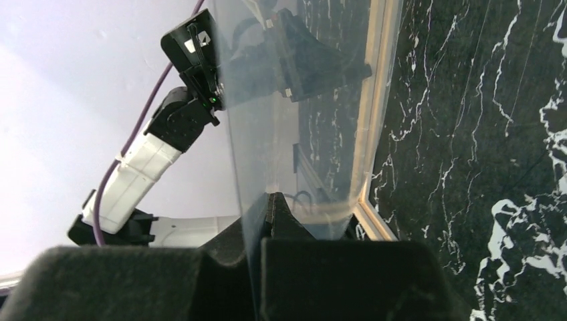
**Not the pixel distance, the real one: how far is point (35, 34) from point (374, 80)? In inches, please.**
Around 26.8 inches, point to point.

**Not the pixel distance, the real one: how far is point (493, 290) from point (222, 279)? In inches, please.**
Around 10.1 inches, point to point.

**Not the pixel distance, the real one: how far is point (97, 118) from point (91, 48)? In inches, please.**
Around 6.2 inches, point to point.

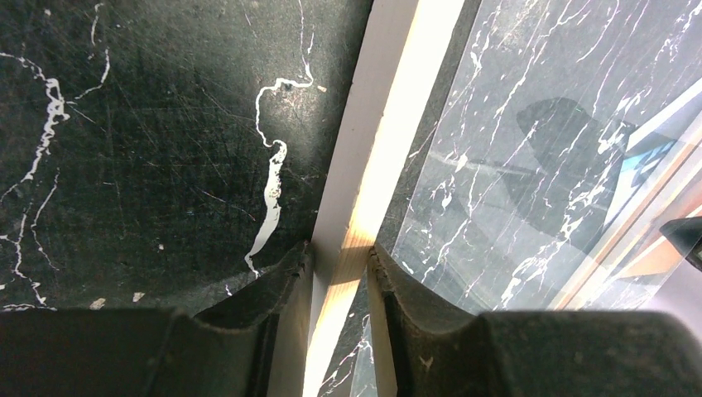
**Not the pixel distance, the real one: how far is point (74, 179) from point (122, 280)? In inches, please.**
Around 1.6 inches, point to point.

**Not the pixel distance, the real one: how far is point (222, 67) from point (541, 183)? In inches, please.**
Around 7.8 inches, point to point.

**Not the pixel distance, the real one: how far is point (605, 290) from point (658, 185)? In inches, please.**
Around 8.6 inches, point to point.

